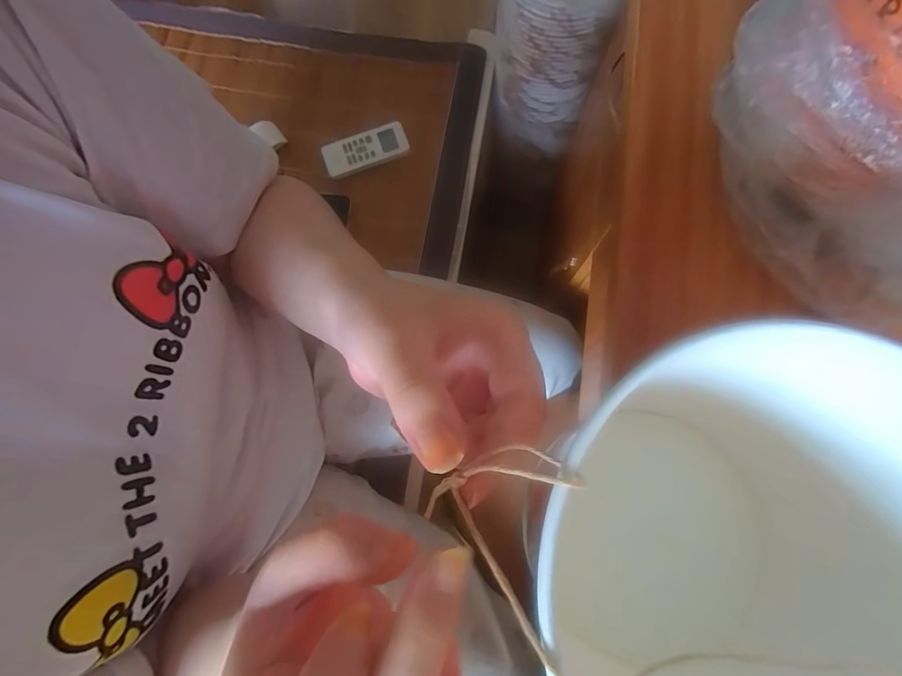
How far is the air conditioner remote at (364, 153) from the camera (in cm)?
69.5
